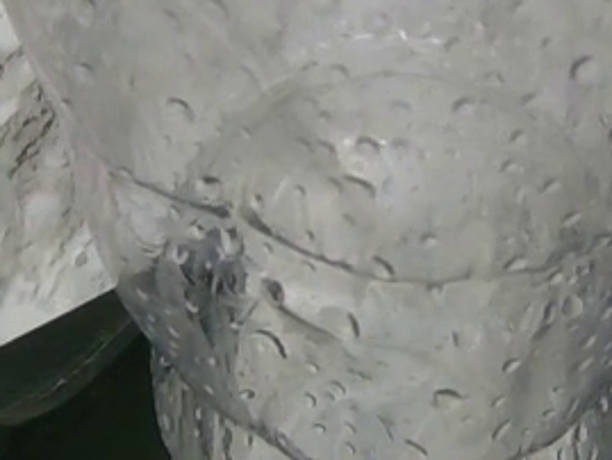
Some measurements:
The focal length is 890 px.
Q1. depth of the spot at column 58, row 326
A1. Depth: 107 mm.

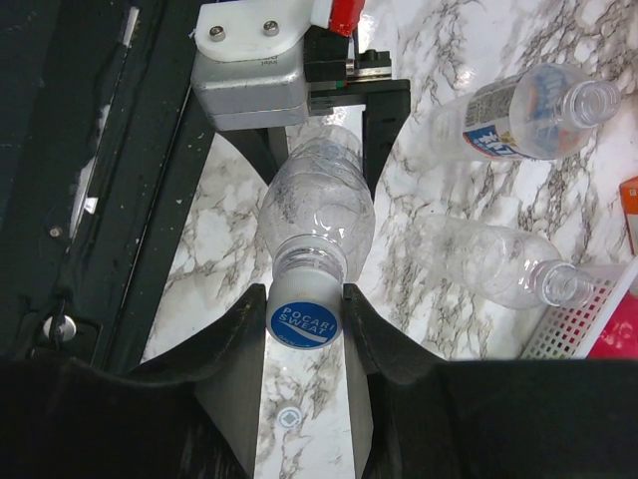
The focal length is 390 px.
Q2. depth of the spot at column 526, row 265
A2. Depth: 285 mm.

